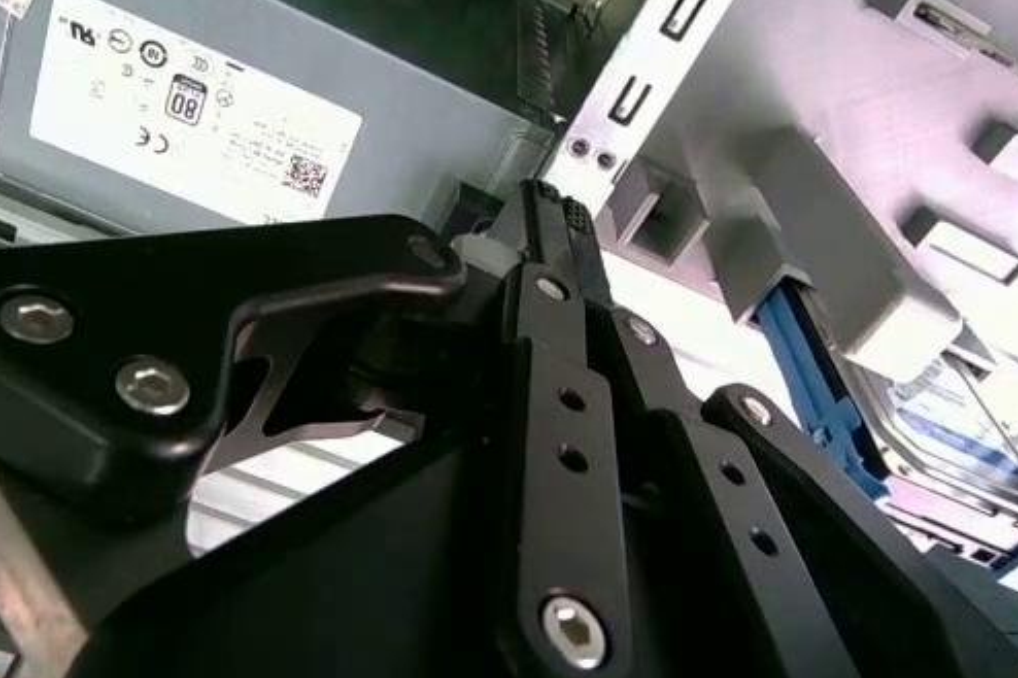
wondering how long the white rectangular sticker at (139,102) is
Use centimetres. 7.7 centimetres or so.
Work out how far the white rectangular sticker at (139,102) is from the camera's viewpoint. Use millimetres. Its depth is about 204 millimetres.
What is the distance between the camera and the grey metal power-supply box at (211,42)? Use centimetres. The depth is 19.6 centimetres.
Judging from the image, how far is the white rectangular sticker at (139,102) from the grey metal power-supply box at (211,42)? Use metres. Just about 0.026 metres.
